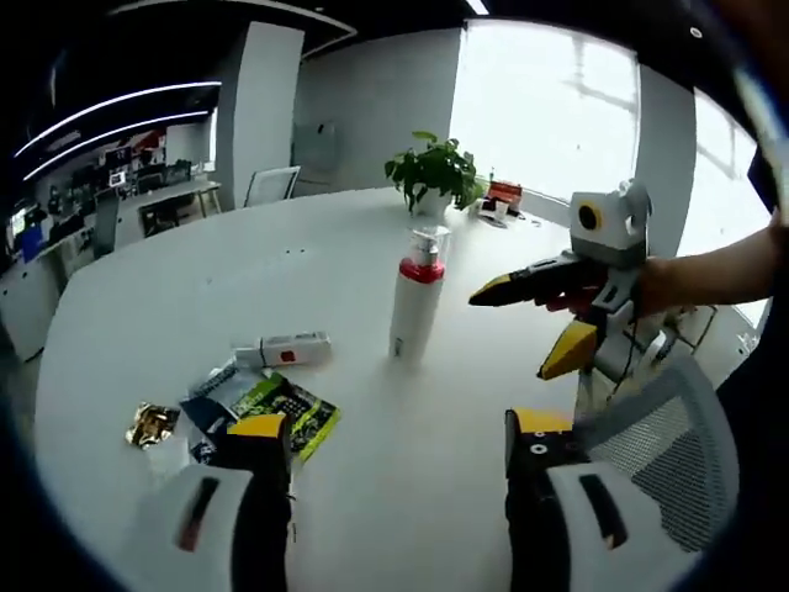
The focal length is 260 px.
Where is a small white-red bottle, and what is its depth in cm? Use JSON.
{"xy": [421, 278], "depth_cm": 24.5}
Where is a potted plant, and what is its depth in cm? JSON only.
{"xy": [437, 175], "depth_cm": 87.2}
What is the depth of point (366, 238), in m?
0.688
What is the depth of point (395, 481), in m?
0.184
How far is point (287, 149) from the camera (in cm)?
246.7
